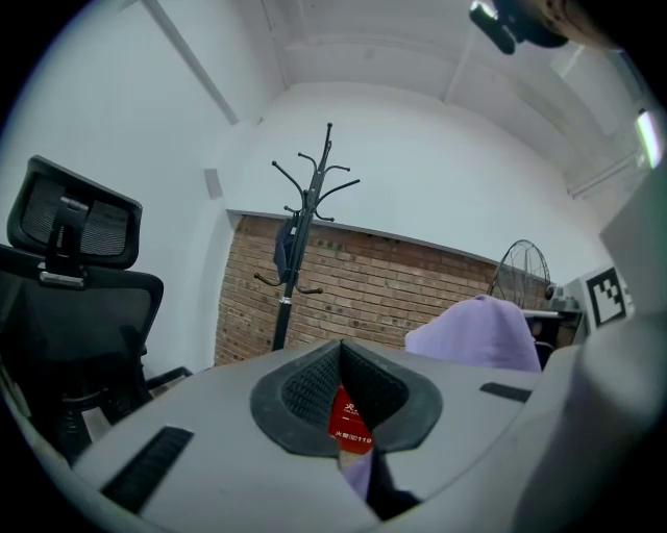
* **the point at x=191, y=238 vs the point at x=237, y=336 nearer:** The point at x=191, y=238
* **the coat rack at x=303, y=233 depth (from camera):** 61 centimetres
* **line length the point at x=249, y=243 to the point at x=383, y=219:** 96 centimetres
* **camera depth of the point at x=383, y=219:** 87 centimetres
